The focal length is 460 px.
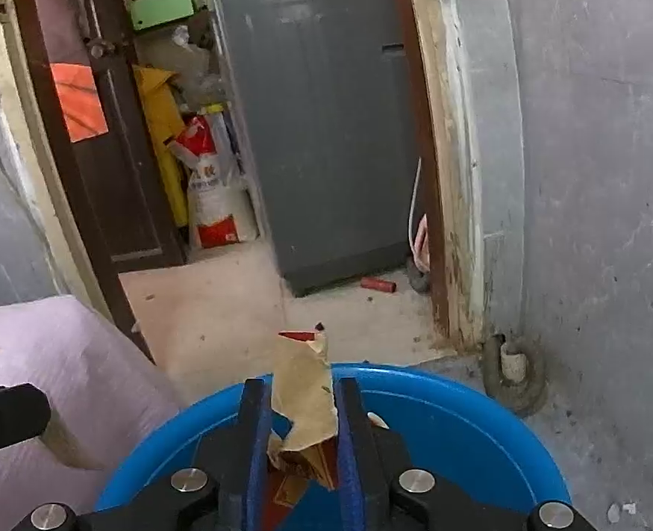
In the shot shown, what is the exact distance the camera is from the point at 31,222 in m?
0.67

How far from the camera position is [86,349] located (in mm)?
297

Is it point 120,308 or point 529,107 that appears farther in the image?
point 120,308

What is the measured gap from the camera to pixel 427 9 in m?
0.65

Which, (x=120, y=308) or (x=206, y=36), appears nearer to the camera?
(x=120, y=308)

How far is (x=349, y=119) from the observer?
3.476ft

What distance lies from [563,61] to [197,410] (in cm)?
63.1

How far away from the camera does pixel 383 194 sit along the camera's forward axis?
115.7 cm

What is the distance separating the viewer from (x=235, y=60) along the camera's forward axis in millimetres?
946

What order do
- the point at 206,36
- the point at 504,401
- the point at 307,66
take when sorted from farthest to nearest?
the point at 206,36, the point at 307,66, the point at 504,401

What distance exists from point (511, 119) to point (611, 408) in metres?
0.50

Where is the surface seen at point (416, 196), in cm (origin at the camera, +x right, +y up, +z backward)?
(23.1, 17.8, -115.9)

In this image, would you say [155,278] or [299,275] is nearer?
[299,275]

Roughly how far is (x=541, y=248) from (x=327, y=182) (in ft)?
1.81

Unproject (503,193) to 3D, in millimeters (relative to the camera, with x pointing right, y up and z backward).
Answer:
(319, 128, -776)

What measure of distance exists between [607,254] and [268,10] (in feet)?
2.76

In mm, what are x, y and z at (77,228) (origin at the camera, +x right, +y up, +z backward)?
(-455, 69, -755)

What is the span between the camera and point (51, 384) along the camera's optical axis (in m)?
0.25

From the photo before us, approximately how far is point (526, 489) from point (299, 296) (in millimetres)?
1047

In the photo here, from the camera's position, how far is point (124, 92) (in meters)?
1.32

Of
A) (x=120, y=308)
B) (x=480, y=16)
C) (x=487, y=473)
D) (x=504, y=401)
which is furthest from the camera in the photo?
(x=120, y=308)

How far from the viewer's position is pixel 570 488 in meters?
0.58

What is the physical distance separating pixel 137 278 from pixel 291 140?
84.7 cm
